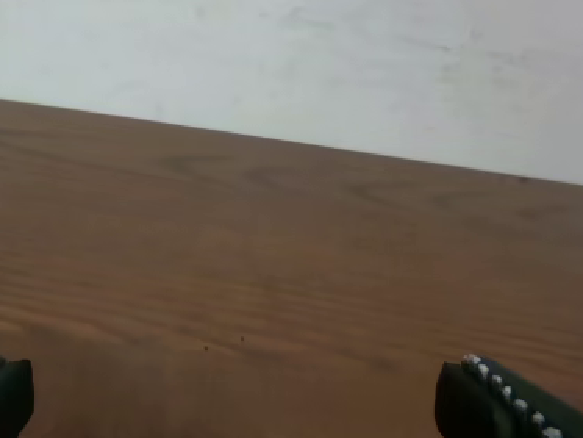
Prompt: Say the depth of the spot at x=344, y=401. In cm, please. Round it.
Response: The camera is 31 cm from the spot at x=344, y=401.

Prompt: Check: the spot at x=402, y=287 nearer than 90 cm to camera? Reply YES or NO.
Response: YES

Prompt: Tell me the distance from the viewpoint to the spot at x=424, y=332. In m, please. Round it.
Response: The spot at x=424, y=332 sits about 0.38 m away.

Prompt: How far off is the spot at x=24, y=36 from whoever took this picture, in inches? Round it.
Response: That's 19 in.

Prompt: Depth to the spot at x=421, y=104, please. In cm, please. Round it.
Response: It's about 59 cm away.

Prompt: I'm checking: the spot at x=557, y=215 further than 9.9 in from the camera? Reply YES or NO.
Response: YES

